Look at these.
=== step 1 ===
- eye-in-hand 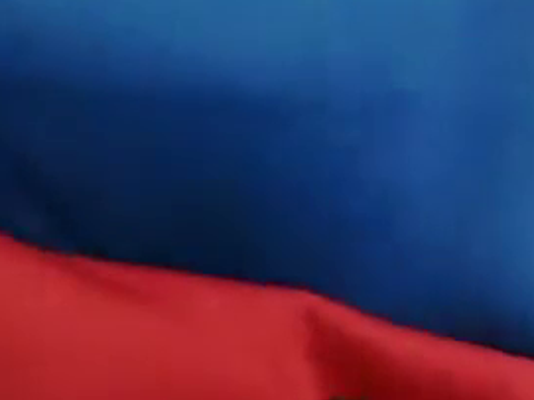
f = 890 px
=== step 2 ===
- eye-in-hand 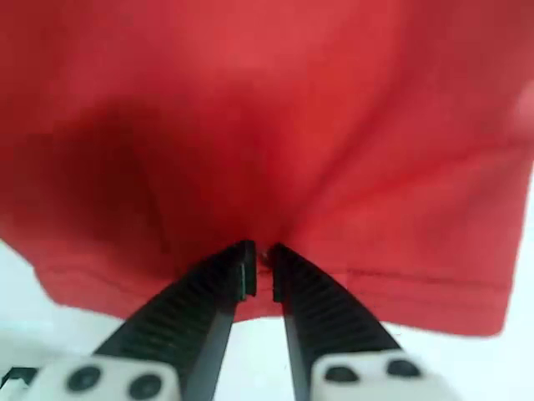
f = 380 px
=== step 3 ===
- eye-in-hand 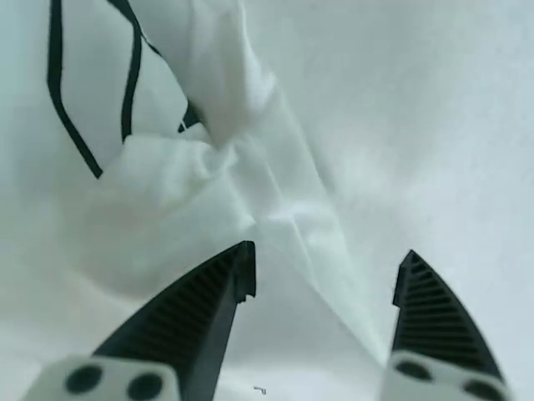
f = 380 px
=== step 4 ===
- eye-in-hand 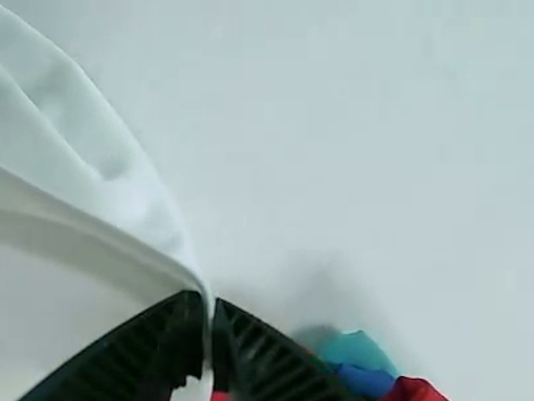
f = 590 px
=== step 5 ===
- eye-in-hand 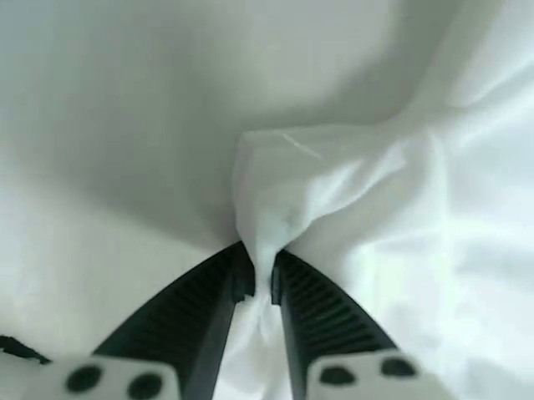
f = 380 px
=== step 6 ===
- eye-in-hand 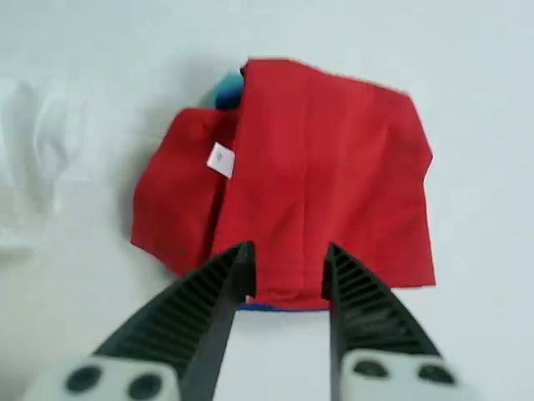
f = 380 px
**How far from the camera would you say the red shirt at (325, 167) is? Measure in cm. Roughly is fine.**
23 cm

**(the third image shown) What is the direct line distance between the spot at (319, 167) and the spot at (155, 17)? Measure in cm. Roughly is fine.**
7 cm

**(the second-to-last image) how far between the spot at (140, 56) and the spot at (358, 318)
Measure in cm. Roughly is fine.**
8 cm

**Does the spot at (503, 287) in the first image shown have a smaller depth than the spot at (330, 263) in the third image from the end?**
yes

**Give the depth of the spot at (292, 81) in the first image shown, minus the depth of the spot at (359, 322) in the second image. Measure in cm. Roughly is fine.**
4 cm

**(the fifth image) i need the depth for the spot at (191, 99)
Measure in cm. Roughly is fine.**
9 cm

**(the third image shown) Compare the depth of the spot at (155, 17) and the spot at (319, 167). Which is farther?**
the spot at (319, 167)

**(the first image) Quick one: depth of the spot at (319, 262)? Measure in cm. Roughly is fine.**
14 cm

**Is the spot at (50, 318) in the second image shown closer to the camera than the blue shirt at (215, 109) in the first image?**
no

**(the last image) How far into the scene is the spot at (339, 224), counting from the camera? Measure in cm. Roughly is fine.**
24 cm

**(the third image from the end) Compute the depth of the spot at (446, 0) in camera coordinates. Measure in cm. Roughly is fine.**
34 cm

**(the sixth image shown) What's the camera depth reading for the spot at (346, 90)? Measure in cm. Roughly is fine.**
25 cm

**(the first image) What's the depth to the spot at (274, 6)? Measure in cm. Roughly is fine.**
13 cm

